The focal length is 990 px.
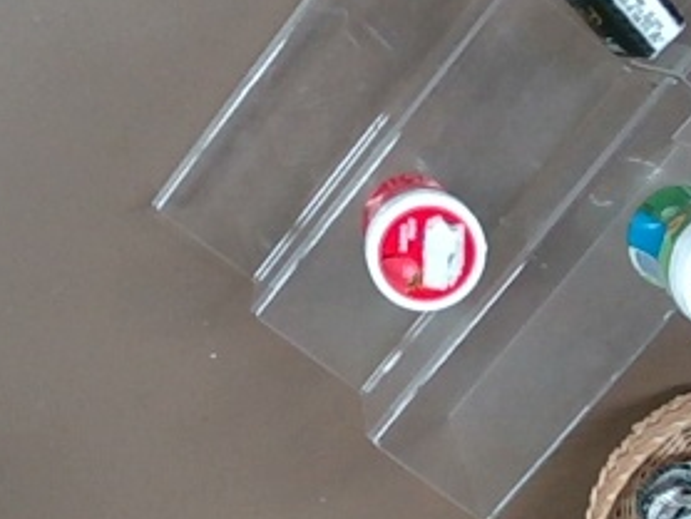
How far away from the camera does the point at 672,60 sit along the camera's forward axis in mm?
517

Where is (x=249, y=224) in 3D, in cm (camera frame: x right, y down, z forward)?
(-5.7, -2.1, 59.0)

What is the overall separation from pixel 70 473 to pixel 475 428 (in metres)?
0.255

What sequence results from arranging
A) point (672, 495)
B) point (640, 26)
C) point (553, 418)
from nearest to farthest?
point (640, 26)
point (553, 418)
point (672, 495)

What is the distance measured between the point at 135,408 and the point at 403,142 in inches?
9.16

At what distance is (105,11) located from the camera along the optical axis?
0.559 metres

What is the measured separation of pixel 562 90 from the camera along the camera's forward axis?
0.577 m

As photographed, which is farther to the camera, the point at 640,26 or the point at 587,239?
the point at 587,239

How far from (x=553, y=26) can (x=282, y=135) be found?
0.556 ft

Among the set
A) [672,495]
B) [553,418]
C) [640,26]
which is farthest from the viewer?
[672,495]

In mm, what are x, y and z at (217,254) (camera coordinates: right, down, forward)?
(-76, -3, 594)

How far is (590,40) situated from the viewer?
0.569 meters

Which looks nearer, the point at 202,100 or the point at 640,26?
the point at 640,26

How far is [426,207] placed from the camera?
398 millimetres

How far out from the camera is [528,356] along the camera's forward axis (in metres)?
0.548

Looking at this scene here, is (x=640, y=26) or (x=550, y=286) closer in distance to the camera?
(x=640, y=26)

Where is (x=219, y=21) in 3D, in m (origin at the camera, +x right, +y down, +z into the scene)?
(-0.071, -0.136, 0.562)

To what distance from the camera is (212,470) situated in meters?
0.625

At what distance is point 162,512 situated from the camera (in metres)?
0.631

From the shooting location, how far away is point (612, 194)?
532 millimetres

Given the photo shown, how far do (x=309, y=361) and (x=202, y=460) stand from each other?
94 mm

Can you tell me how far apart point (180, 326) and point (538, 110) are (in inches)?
9.90

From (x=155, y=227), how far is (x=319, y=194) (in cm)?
9.9
